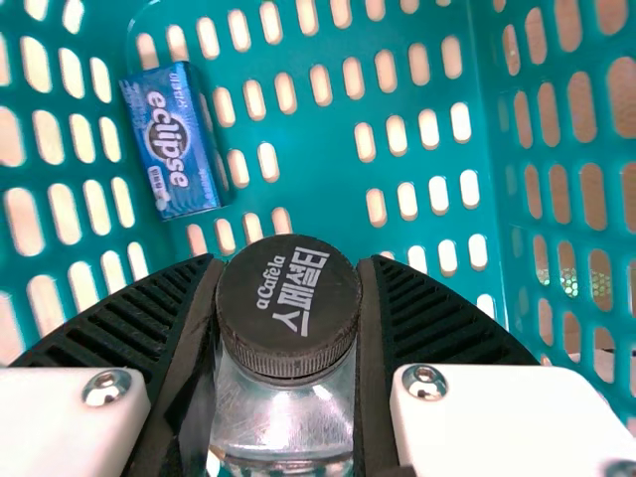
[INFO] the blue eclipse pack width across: 3.9 centimeters
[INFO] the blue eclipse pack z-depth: 20.0 centimeters
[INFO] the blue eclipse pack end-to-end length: 7.5 centimeters
